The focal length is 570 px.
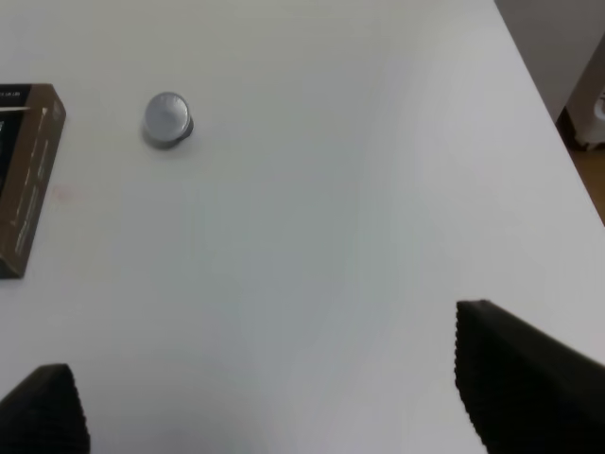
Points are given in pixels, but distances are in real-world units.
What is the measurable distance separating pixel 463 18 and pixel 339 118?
17.7 centimetres

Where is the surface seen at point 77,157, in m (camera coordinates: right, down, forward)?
(-0.167, -0.052, 0.426)

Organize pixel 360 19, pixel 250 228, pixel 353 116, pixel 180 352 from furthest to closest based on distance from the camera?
pixel 360 19
pixel 353 116
pixel 250 228
pixel 180 352

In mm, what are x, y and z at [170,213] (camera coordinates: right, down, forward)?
(-93, -10, 400)

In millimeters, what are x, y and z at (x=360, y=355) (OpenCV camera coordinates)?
(33, 76, 344)

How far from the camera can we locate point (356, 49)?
505 mm

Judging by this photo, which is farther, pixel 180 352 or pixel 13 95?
pixel 13 95

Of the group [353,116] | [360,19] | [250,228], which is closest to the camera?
[250,228]

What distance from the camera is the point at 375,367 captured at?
0.340 meters

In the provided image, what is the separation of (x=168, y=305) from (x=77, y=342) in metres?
0.056

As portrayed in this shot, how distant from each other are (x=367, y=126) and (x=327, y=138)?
1.36 inches

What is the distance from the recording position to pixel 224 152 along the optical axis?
1.421ft

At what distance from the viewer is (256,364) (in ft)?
1.112

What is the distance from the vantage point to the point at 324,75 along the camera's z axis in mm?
486

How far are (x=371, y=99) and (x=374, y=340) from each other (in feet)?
0.691

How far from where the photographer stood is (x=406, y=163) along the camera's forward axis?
43.3 centimetres

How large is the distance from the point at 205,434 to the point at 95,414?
0.203 ft

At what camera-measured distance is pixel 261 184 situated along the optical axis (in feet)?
1.367

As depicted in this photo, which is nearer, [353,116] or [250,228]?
[250,228]

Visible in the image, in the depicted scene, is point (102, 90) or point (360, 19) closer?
point (102, 90)

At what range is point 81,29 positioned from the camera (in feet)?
1.671

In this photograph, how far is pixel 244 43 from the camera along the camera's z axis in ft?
1.659

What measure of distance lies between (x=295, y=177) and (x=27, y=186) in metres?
0.180
